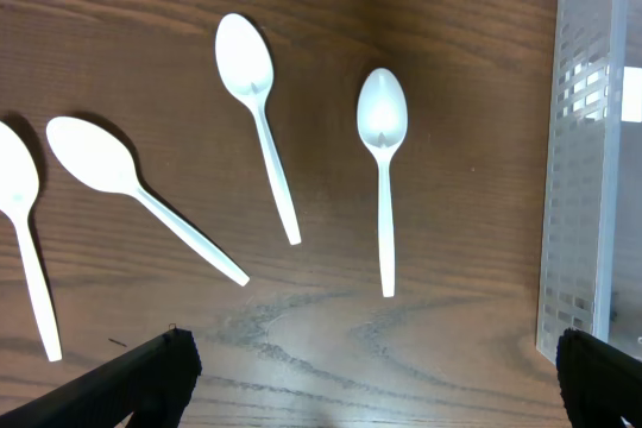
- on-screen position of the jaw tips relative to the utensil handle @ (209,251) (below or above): Below.
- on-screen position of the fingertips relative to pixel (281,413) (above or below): Above.
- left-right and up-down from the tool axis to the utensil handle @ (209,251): Left 11.9 centimeters and down 7.6 centimeters.
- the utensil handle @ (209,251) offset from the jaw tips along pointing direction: 17.0 centimeters.
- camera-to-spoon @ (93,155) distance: 26.8 centimeters.
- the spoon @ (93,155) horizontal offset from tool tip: Left 19.6 centimeters.
